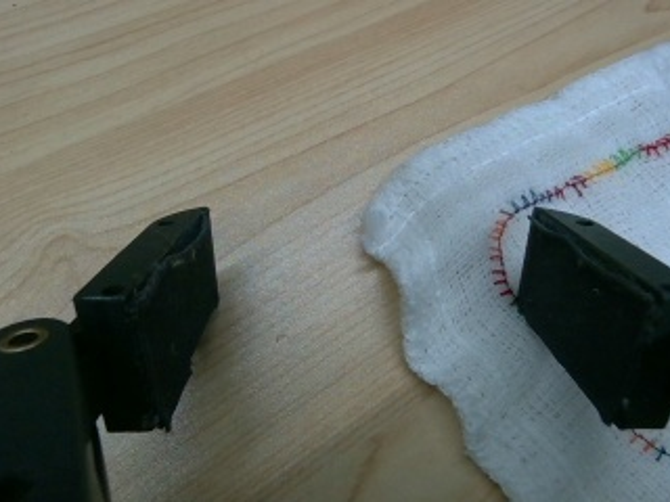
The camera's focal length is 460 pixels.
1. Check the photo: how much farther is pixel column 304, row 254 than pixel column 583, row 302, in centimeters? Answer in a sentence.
From the viewpoint, pixel column 304, row 254 is farther than pixel column 583, row 302 by approximately 3.3 centimetres.
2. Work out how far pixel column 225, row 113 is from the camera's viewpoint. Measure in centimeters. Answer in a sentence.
The depth at pixel column 225, row 113 is 12.9 centimetres.
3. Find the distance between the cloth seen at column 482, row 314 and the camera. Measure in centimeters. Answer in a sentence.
Looking through the camera, the cloth seen at column 482, row 314 is about 9.3 centimetres away.
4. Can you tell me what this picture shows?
A close-up from a gripper's camera shows its two black fingers over a pale wood-grain surface, with a white cloth decorated with colourful stitching on the right.
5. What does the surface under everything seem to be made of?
It seems to be wood, or a laminate with a wood-grain look.
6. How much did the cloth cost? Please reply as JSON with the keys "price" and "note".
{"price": null, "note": "The price can't be told from the photo."}
